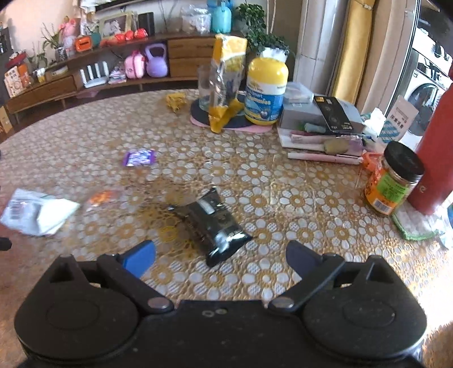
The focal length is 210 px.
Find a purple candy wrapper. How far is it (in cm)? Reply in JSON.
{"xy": [142, 157], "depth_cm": 27.3}
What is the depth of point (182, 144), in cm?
30.6
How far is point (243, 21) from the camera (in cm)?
113.2
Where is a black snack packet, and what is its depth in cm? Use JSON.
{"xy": [211, 224], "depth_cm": 19.2}
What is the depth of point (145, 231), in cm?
21.3
